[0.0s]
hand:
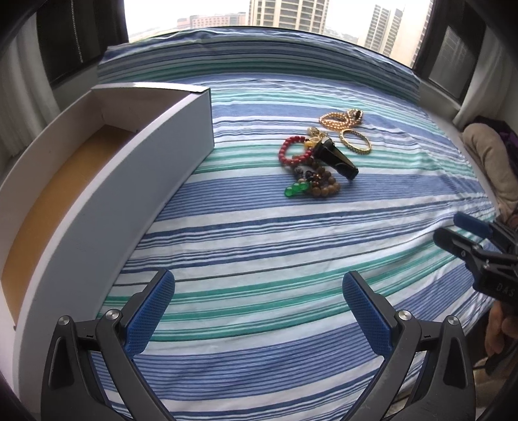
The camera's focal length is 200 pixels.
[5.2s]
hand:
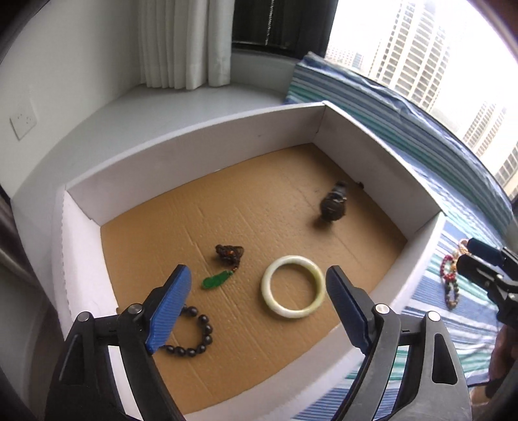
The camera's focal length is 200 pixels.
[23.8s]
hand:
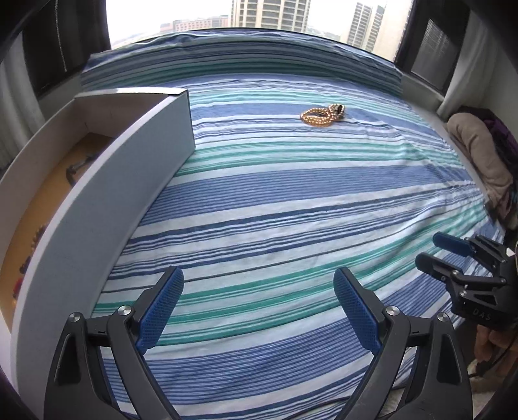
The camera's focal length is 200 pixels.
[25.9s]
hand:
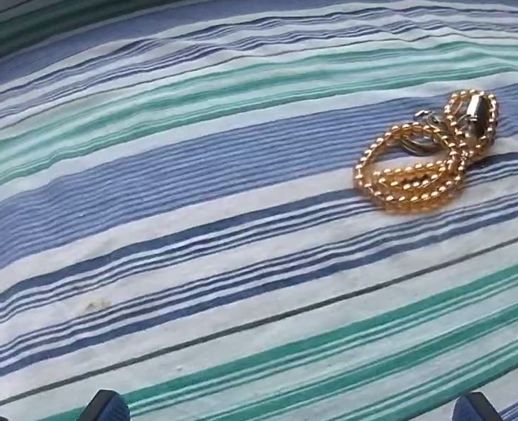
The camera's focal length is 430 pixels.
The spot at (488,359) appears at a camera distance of 6.7 in.
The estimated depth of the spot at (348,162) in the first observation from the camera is 10.4 in.
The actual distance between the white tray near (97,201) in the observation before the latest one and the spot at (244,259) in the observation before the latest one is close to 6.1 in.
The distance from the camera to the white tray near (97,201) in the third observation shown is 5.3 in.
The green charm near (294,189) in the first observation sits 10.0 in from the camera.
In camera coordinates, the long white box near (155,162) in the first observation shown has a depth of 7.2 in.
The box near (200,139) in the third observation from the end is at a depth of 10.1 in.
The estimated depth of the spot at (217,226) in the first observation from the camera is 8.9 in.
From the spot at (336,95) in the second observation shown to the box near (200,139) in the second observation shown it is 18.2 in.
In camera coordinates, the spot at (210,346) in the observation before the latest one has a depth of 6.0 in.
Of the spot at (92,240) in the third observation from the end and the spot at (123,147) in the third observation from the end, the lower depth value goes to the spot at (92,240) in the third observation from the end.
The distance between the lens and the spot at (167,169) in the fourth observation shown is 9.6 in.
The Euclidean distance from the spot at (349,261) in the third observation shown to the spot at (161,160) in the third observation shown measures 9.9 in.
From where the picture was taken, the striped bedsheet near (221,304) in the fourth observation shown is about 7.5 in away.
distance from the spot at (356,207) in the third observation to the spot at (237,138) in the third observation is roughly 8.3 in
